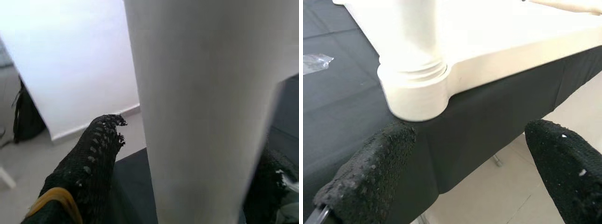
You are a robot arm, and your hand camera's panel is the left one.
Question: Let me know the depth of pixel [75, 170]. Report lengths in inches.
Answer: The depth is 2.4 inches.

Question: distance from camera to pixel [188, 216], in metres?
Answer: Approximately 0.067 metres.

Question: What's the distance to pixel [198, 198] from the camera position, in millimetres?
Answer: Roughly 61 millimetres.

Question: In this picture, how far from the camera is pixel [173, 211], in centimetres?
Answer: Around 7.0 centimetres.

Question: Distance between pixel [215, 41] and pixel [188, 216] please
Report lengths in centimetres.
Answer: Just about 6.1 centimetres.

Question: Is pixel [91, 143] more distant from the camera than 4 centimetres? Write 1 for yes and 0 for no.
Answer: 1

